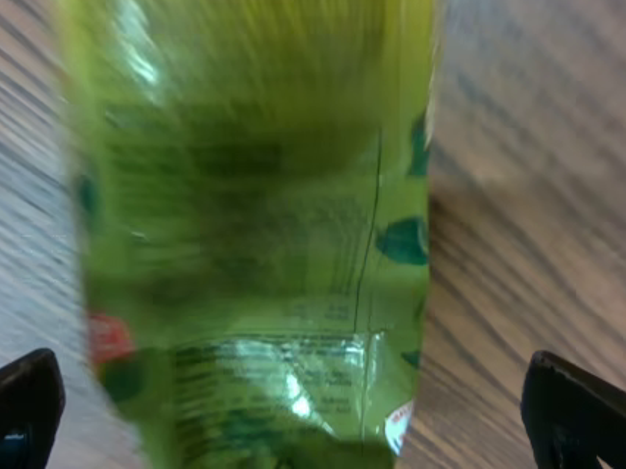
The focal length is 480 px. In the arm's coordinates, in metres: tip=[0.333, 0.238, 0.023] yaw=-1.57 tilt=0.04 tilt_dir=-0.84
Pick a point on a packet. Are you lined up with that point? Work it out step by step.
Packet: at (246, 43)
Spot straight below the gripper: (286, 302)
Gap right in the picture ≈ -0.008 m
Gap up in the picture ≈ 0.061 m
Picture right, in the arm's axes = (cos(yaw), sin(yaw)) = (cos(-1.57), sin(-1.57)) = (0.001, -1.000)
Picture up, in the arm's axes = (-sin(yaw), cos(yaw)) = (1.000, 0.001)
Move = gap right * picture right + gap up * picture up = -0.008 * (0.001, -1.000) + 0.061 * (1.000, 0.001) = (0.061, 0.008) m
Target = tip + move = (0.333, 0.238) + (0.061, 0.008) = (0.394, 0.246) m
Length of the move = sqrt(0.061^2 + 0.008^2) = 0.062 m
Lined up (within 0.02 m)? 0.062 >= 0.02, so no
